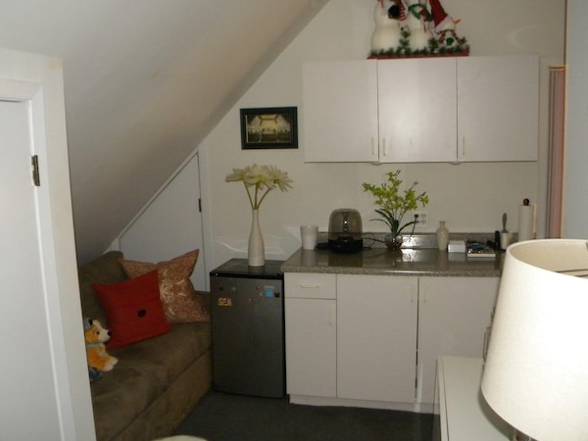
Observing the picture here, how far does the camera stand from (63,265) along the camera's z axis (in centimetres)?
171

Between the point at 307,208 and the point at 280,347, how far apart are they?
1.03 metres

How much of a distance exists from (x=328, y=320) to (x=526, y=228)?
140 centimetres

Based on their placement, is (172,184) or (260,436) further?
(172,184)

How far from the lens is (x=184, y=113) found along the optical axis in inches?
116

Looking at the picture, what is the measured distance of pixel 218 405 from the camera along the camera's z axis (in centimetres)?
318

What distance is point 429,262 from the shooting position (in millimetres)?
3050

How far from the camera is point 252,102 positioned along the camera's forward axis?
3.60 metres

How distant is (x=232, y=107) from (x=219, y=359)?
1.76 metres

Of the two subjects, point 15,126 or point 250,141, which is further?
point 250,141

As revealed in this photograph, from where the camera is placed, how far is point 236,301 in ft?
10.4

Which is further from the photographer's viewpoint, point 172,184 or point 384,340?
point 172,184

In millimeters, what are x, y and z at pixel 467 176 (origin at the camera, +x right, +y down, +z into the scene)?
(1186, -297, 3413)

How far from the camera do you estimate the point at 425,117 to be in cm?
309

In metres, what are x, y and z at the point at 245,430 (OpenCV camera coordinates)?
(-0.28, 1.21, 2.90)

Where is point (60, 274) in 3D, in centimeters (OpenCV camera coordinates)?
(-79, 18, 170)

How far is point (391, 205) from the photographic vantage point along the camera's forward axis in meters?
3.38

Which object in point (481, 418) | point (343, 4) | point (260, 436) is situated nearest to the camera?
point (481, 418)

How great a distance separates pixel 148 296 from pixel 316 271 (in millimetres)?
1037

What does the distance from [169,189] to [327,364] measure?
1772 millimetres

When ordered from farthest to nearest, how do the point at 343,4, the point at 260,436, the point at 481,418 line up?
the point at 343,4
the point at 260,436
the point at 481,418

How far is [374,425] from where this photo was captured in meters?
2.93

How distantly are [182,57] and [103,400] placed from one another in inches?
64.6
